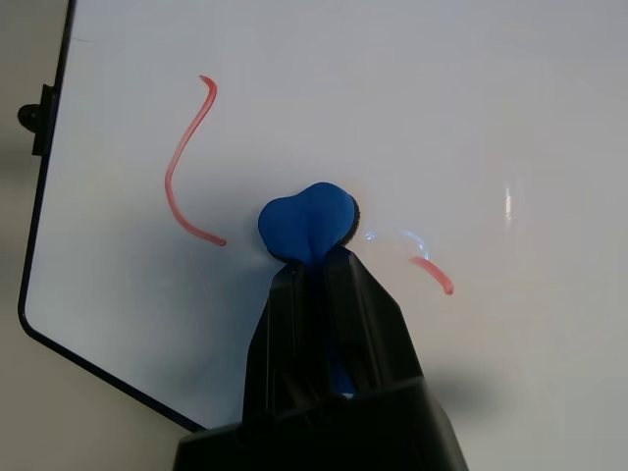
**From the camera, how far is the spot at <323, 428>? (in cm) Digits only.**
6.5

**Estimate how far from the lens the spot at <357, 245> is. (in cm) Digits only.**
14.6

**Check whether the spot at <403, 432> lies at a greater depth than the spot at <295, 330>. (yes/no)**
no

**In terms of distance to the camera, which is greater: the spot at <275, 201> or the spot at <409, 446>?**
spot at <275, 201>

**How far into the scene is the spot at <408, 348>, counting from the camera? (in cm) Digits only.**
8.3

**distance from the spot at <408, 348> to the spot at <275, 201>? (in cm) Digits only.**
8.5

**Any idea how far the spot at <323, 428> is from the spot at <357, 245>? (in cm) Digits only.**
8.7

